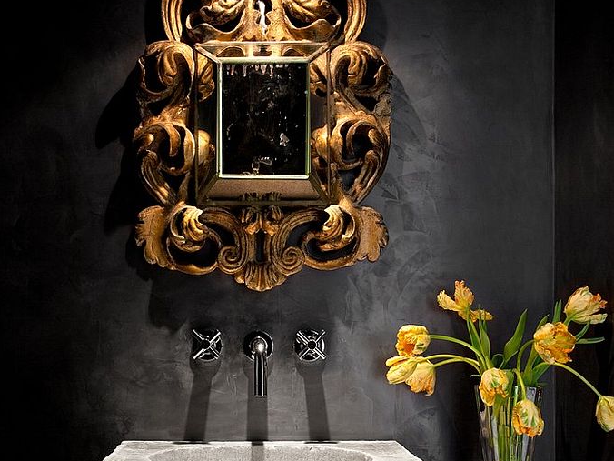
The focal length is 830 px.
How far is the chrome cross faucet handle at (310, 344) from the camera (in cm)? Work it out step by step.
Edge pixels: (310, 328), (310, 363)
Real size ≈ 7.7 cm
Size in pixels = 363 - 328 = 35 px
Distance from the camera = focal length · real size / size in pixels = 830 · 7.7 / 35 = 182.6 cm
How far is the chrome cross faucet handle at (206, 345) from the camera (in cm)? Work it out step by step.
Edge pixels: (206, 329), (206, 362)
Real size ≈ 7.3 cm
Size in pixels = 362 - 329 = 33 px
Distance from the camera = focal length · real size / size in pixels = 830 · 7.3 / 33 = 183.6 cm
